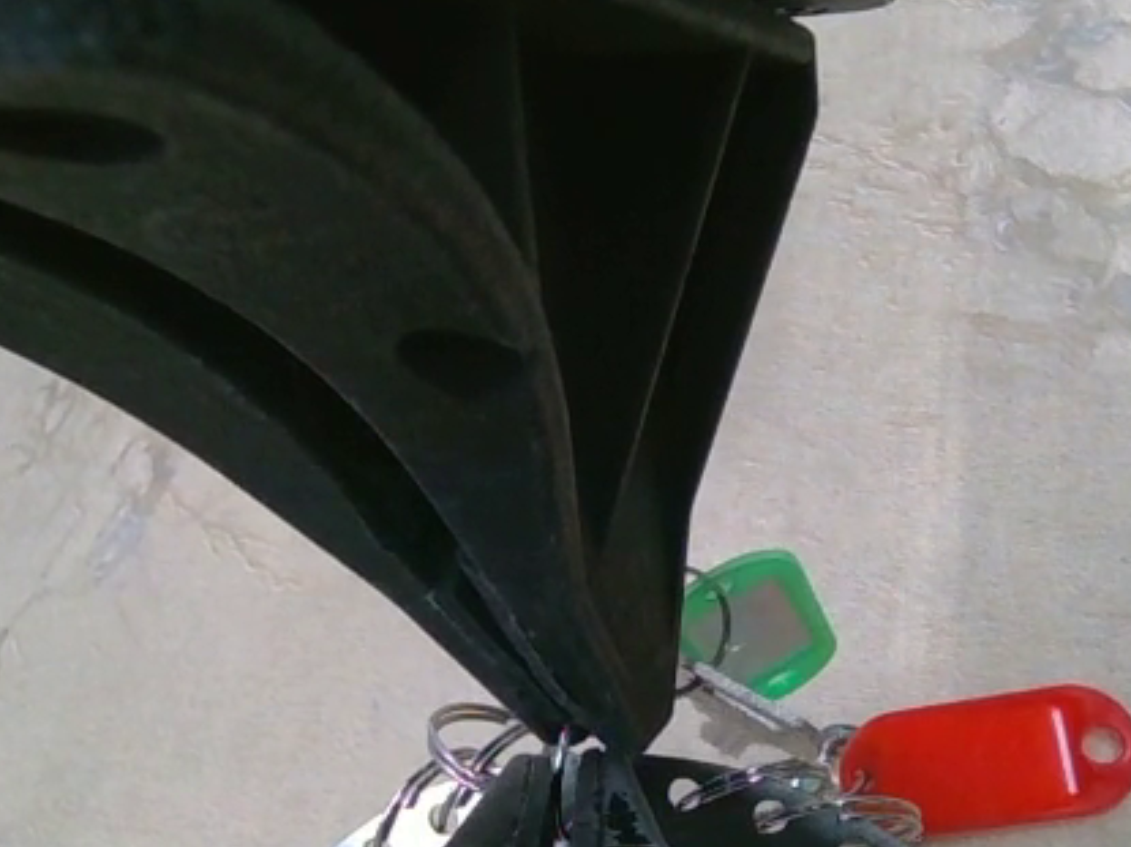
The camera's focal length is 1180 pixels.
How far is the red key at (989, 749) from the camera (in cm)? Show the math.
Physical span ≈ 2.1 cm
Endpoints: (982, 699), (1001, 826)
Apparent span = √((1001 − 982)² + (826 − 699)²) = 128 px
Distance from the camera = focal length × physical span / apparent span = 1180 × 2.1 / 128 = 19.4 cm
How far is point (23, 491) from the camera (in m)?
0.339
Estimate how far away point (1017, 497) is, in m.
0.219
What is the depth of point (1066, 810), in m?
0.187
